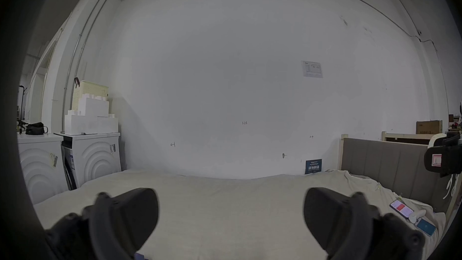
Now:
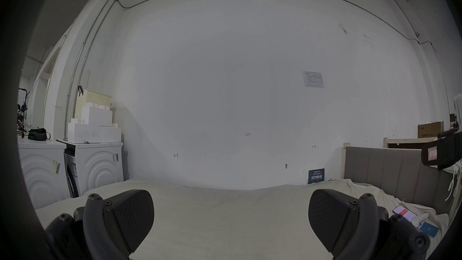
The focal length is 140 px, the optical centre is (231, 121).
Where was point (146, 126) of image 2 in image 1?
[143, 116]
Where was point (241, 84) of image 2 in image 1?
[238, 72]
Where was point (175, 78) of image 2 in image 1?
[172, 66]
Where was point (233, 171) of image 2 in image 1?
[230, 160]
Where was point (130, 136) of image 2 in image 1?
[127, 126]
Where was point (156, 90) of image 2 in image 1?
[153, 79]
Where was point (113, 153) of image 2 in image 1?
[110, 144]
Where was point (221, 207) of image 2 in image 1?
[218, 195]
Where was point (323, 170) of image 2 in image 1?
[320, 160]
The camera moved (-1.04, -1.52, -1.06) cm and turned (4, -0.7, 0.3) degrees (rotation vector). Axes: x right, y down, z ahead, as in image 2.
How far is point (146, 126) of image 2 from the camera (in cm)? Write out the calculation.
In image 1: (143, 116)
Lens distortion: too large to triangulate
Estimated depth ≈ 124.7 cm
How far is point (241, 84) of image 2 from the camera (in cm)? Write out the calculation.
In image 1: (238, 72)
Lens distortion: small
Corrected for the turn = (238, 72) rotated by (-4, 0.7, -0.3) degrees = (239, 83)
Disparity in x = 239 − 241 = -2 px, too small to triangulate
Estimated depth ≈ 122.3 cm
